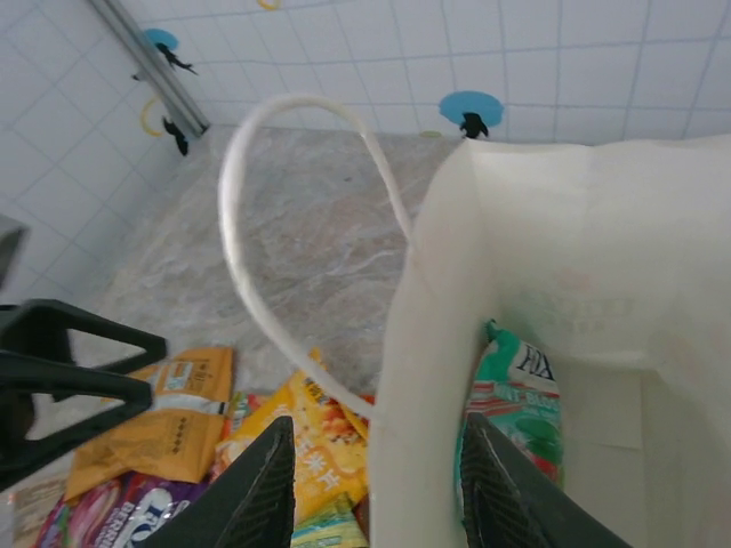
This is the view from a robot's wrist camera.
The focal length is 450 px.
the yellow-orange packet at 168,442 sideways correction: 8.1 inches left
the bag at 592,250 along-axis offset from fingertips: 5.9 inches
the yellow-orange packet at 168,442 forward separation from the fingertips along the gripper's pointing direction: 9.9 inches
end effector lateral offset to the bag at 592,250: 4.5 inches right
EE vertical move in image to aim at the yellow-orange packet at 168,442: down
